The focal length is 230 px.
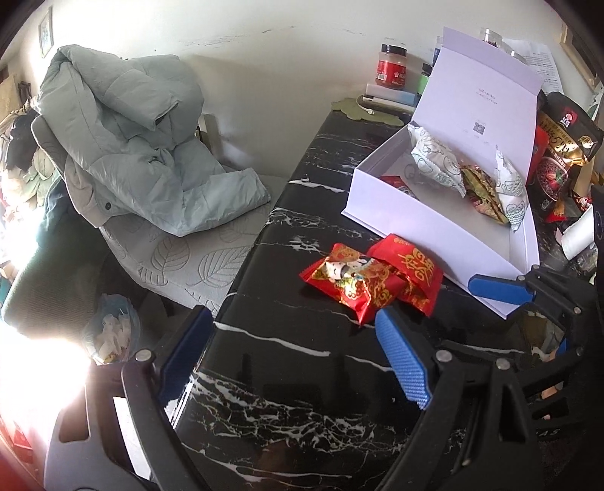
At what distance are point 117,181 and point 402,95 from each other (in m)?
0.659

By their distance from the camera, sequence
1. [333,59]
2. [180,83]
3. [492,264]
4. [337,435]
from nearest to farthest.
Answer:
1. [337,435]
2. [492,264]
3. [333,59]
4. [180,83]

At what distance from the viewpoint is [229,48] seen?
47.3cm

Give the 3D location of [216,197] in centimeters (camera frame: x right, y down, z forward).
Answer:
(-20.7, -11.8, 58.1)

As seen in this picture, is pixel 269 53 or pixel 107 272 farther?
pixel 107 272

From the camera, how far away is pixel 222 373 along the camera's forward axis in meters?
0.145

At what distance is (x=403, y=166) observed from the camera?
303mm

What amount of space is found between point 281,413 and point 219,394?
0.047 meters

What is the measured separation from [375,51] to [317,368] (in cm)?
62.9

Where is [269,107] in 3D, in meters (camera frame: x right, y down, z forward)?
(-0.076, -0.400, 0.606)

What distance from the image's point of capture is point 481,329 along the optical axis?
0.518 ft

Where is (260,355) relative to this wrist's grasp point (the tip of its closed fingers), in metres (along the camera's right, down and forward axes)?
(-0.026, 0.050, 0.025)

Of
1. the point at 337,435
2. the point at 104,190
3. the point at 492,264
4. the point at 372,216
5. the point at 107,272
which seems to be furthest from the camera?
the point at 107,272

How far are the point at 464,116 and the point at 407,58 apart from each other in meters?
0.263

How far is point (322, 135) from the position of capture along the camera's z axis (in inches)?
14.31

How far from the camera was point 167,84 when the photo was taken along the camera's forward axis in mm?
483

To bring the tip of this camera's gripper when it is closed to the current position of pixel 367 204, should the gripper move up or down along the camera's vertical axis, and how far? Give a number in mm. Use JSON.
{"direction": "up", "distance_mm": 71}

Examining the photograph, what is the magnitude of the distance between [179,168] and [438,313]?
0.720m

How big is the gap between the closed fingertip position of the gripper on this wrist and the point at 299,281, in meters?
0.065

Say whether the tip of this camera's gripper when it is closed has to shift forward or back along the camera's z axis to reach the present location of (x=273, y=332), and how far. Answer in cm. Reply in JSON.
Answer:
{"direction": "forward", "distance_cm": 3.7}

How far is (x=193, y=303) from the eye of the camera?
19.77 inches

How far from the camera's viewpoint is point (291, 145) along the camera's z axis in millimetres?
691

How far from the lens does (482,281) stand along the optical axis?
0.136 m

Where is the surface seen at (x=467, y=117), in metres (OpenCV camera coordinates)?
(0.283, -0.205, 0.261)

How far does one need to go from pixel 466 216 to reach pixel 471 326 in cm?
15.5

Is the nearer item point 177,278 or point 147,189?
point 147,189
